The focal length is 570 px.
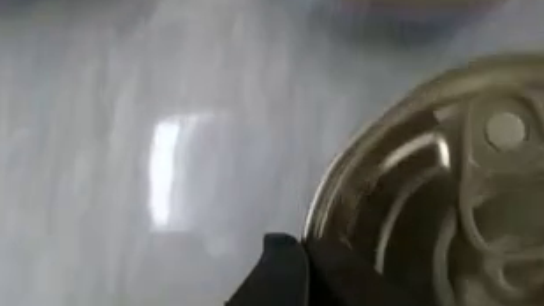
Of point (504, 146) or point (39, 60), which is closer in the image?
point (504, 146)

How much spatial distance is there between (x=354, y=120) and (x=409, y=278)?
0.041 m

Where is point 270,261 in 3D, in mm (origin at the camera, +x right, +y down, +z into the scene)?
(0, 18, 92)

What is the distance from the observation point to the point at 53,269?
0.472 feet

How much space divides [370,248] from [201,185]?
0.047 meters

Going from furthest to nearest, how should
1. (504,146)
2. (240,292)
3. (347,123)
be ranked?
1. (347,123)
2. (504,146)
3. (240,292)

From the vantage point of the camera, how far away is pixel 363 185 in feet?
0.385

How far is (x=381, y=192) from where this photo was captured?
0.384 feet

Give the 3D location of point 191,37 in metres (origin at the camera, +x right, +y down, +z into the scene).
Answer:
(-0.020, -0.028, 0.141)

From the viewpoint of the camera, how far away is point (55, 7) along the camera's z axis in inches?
5.63

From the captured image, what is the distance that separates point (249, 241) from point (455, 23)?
0.237ft

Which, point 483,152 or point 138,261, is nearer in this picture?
point 483,152

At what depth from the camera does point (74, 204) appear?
143 mm

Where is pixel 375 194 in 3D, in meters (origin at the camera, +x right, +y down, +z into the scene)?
(0.021, 0.008, 0.117)

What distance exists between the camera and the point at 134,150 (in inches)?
5.60

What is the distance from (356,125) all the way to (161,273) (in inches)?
2.40

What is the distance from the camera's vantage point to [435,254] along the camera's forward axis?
4.58 inches

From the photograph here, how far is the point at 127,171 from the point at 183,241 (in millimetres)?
23

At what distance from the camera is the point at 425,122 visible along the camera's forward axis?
0.382 feet

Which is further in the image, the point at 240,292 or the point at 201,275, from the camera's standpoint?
the point at 201,275

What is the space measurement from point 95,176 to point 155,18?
4.3cm

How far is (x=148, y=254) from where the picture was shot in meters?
0.142

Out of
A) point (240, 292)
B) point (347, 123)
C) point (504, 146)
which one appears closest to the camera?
point (240, 292)
